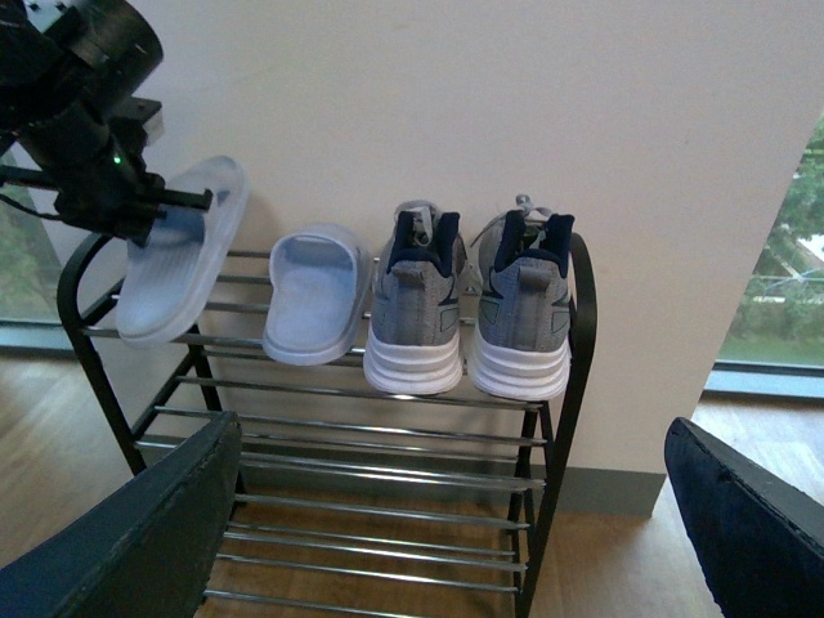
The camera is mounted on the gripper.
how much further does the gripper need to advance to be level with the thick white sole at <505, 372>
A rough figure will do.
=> 24 cm ahead.
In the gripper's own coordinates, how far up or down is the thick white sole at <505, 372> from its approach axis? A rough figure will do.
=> Go 17 cm down.
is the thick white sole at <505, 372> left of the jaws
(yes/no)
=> No.
